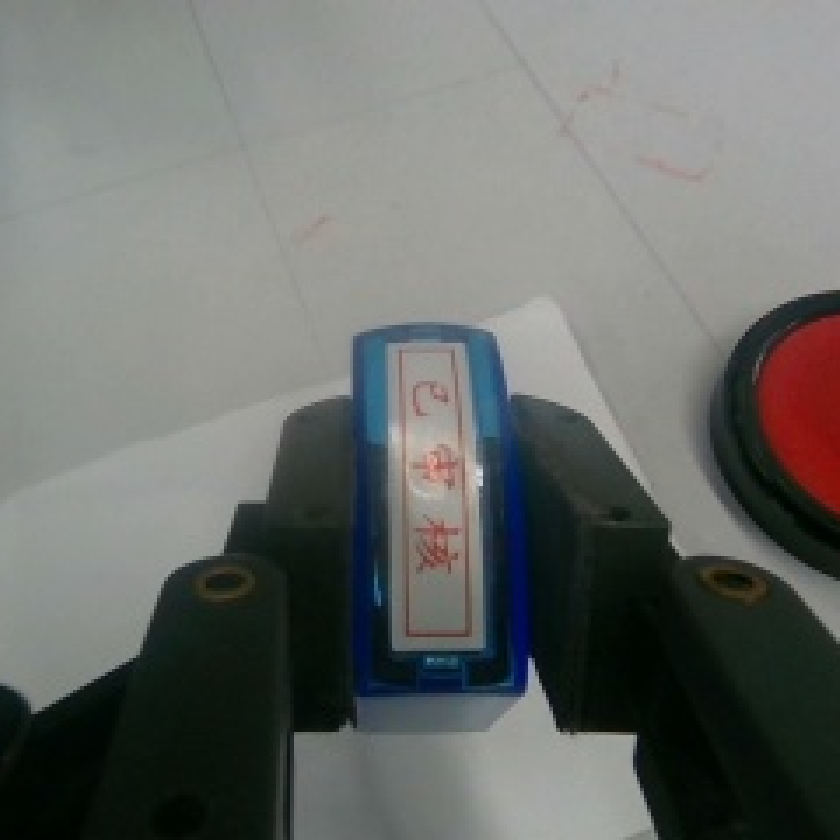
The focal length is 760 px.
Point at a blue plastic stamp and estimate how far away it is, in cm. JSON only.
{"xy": [439, 516], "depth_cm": 8.6}
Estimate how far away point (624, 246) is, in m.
0.202
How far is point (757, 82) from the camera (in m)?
0.227
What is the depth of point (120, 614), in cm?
16.4
